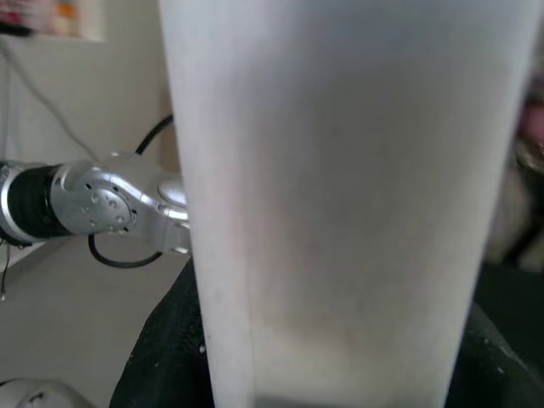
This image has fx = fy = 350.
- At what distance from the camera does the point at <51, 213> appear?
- approximately 10.6in
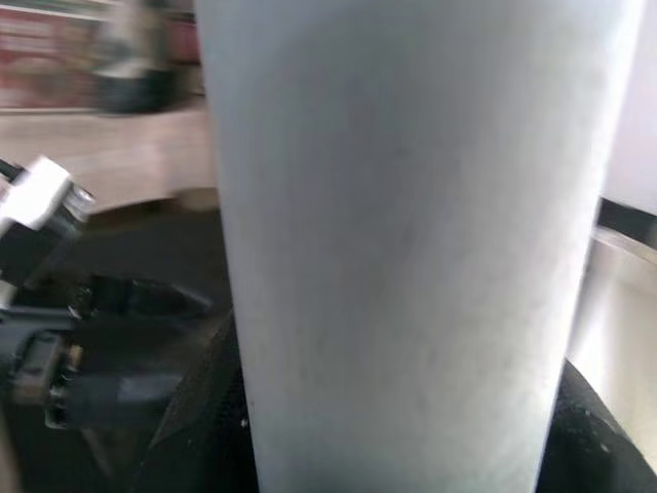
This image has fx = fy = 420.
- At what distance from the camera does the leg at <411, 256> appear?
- approximately 1.9in
